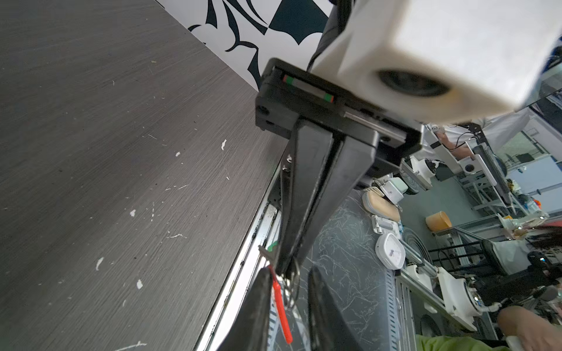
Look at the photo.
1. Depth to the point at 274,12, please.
60 cm
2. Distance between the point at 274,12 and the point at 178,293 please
70 cm
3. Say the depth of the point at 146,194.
35 cm
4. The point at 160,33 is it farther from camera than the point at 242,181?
yes
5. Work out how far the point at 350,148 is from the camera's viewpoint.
10 cm
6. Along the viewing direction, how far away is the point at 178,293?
31 cm
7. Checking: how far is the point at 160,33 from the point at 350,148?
69 cm
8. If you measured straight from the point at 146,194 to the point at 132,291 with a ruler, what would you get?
14 cm
